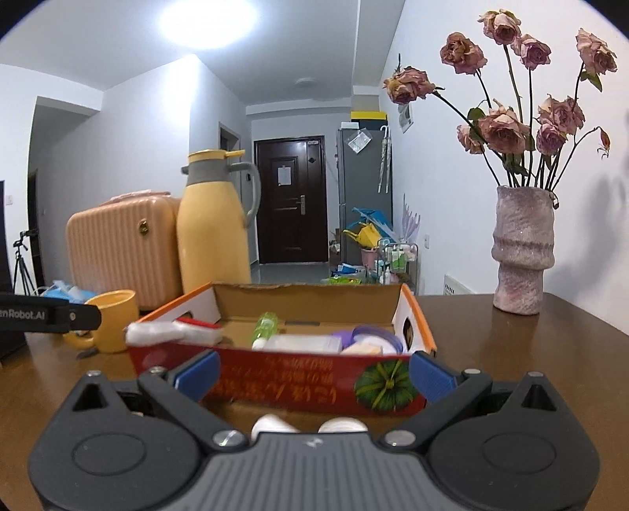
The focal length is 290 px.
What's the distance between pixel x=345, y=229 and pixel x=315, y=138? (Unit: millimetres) about 2315 mm
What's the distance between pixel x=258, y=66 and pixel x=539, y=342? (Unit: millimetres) about 3720 mm
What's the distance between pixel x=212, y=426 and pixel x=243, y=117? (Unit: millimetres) about 4856 mm
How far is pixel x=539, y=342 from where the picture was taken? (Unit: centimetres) about 35.0 cm
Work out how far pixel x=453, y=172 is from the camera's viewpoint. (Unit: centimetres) about 127.2 cm
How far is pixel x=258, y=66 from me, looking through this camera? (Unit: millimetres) about 2720 mm
